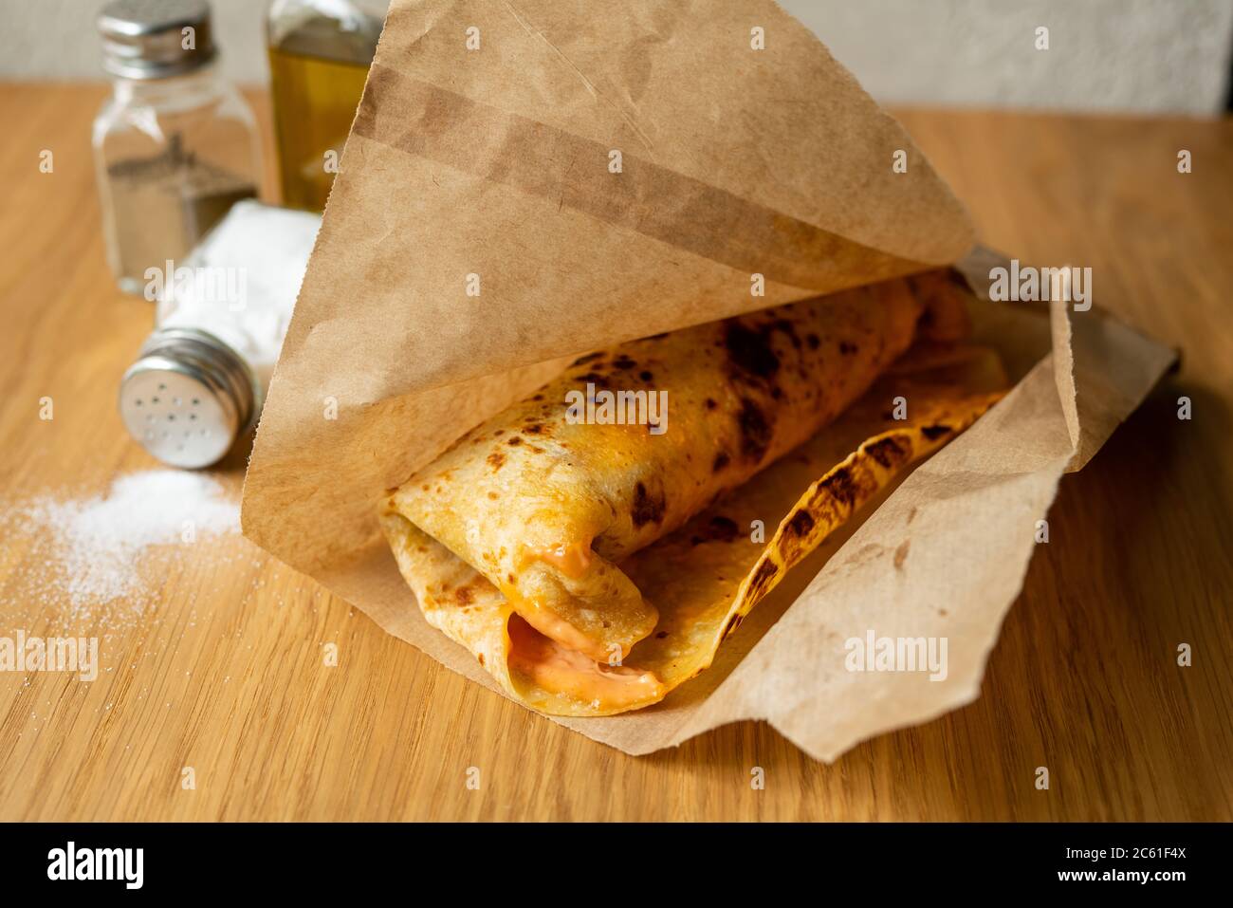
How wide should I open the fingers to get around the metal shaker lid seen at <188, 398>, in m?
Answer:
The metal shaker lid seen at <188, 398>: about 0.037 metres.
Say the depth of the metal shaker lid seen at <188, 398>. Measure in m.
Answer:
I'd say 0.549 metres.
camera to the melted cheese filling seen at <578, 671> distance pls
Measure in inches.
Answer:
Maybe 18.9 inches.
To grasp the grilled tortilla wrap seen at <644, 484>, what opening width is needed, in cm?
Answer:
I'd estimate 7.8 centimetres.
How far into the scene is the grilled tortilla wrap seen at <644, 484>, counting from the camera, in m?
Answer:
Roughly 0.498 metres from the viewpoint.
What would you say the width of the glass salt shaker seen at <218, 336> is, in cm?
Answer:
Something like 3.7 centimetres.
